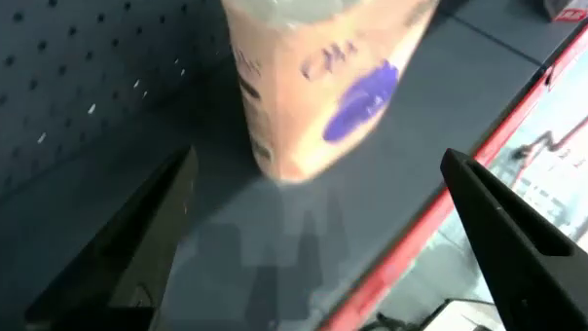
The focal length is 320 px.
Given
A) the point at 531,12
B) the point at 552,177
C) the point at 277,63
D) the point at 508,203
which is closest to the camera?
the point at 508,203

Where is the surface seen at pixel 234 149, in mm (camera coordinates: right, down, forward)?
(-65, -17, 350)

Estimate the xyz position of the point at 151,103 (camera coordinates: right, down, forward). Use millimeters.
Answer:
(-168, -73, 379)

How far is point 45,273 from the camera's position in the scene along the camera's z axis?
0.959 ft

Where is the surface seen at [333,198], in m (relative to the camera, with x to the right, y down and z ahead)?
(0.039, 0.032, 0.315)

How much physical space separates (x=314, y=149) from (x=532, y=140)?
1532 mm

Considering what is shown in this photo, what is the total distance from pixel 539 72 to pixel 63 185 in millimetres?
568

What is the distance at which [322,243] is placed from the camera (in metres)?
0.293

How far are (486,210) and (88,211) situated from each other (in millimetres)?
349

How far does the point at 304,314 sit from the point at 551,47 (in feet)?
1.477

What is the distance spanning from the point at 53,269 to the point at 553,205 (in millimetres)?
1621

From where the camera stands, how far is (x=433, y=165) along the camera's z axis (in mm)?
326

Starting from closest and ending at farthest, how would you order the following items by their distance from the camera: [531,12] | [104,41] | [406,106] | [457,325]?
[104,41] < [406,106] < [531,12] < [457,325]

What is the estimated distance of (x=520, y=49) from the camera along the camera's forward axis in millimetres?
410

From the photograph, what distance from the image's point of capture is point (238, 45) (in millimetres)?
185

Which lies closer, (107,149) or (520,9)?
(107,149)

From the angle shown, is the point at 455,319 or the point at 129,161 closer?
the point at 129,161

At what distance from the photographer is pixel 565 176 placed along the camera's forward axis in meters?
1.318

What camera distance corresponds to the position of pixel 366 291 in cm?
27.6

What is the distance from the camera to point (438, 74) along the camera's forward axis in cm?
39.1

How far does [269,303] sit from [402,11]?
0.786ft

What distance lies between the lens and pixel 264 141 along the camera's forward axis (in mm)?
258

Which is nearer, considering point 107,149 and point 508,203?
point 508,203
